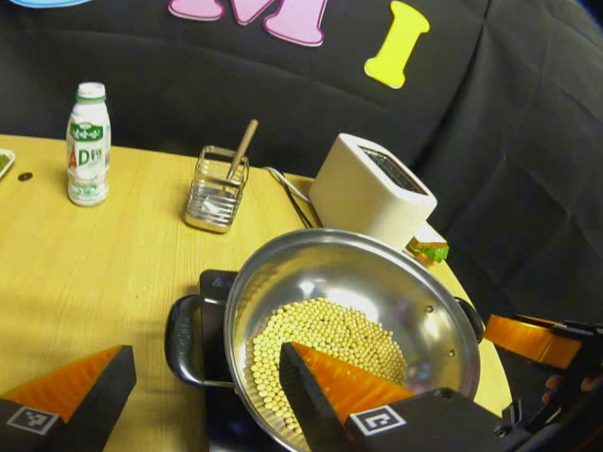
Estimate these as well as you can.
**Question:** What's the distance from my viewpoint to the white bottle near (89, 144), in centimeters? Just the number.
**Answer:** 30.6

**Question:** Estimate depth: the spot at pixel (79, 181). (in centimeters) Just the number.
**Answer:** 33.3

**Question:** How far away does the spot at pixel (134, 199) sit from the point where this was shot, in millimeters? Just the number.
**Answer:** 426

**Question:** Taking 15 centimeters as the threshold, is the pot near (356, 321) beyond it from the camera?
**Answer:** yes

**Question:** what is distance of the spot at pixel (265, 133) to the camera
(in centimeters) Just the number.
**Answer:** 73.0

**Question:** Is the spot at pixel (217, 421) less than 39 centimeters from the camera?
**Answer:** yes

